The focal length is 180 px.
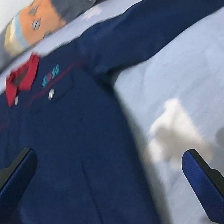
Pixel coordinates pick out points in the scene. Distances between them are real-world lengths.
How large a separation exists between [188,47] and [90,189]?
0.256 meters

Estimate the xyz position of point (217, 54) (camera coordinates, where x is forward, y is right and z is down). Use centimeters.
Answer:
(22.3, 16.1, -8.3)

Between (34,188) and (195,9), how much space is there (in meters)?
0.448

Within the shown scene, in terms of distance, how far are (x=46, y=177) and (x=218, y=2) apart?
0.461 meters

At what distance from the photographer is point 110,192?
0.636ft

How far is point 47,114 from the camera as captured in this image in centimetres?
32.2

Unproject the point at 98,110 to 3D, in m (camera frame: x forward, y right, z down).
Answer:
(0.261, -0.020, -0.002)

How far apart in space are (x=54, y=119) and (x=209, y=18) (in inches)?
13.56

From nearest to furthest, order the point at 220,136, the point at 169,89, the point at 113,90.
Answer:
the point at 220,136 → the point at 169,89 → the point at 113,90

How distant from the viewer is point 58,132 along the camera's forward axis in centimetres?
28.4

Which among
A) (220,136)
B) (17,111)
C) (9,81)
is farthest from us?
(9,81)

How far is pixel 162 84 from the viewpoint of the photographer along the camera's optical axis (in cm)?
24.7

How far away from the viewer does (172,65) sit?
0.253m

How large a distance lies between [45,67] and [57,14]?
25.4cm

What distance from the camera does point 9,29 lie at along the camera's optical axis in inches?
22.66

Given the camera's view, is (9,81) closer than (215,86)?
No

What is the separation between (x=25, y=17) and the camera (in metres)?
0.555

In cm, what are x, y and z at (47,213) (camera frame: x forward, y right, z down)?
(22.1, -9.5, 15.4)

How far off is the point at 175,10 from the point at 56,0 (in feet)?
1.420

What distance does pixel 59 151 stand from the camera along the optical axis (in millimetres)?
263

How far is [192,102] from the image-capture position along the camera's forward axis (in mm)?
212

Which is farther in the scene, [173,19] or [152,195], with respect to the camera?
[173,19]

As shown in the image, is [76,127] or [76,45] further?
[76,45]
